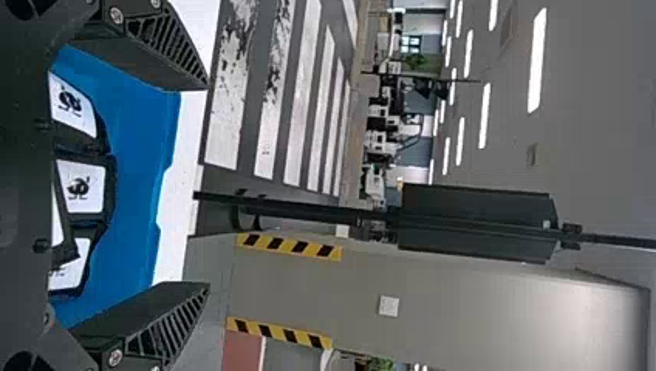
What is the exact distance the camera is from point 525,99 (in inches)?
165.21

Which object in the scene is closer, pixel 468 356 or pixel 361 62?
pixel 468 356

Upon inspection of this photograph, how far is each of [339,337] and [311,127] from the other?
267.8 cm

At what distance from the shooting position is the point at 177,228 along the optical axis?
0.610m

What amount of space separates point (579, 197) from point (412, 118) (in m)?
5.602

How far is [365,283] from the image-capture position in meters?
2.366

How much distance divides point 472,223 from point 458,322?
1080mm

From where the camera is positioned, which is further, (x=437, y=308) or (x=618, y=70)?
(x=618, y=70)

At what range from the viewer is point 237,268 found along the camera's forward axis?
2.535 m

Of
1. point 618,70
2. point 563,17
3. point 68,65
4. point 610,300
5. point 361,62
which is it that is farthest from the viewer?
point 361,62

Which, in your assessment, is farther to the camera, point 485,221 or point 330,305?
point 330,305

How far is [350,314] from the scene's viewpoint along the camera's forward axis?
7.727ft

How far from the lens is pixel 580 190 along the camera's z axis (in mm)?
2841

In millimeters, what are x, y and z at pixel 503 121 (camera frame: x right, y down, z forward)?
(2439, -898, 4766)

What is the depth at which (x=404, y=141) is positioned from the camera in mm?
8165

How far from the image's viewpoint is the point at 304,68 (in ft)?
12.329

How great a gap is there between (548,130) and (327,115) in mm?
2846

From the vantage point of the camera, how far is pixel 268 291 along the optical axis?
97.35 inches

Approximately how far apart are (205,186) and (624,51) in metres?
3.259

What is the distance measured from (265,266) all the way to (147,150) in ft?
7.115

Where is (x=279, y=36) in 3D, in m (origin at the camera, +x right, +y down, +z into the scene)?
(-0.474, -1.318, 2.979)

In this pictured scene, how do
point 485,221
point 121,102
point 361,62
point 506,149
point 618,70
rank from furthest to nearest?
point 361,62 → point 506,149 → point 618,70 → point 485,221 → point 121,102

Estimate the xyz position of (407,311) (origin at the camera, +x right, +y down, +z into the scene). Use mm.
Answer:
(515, 874, 2294)
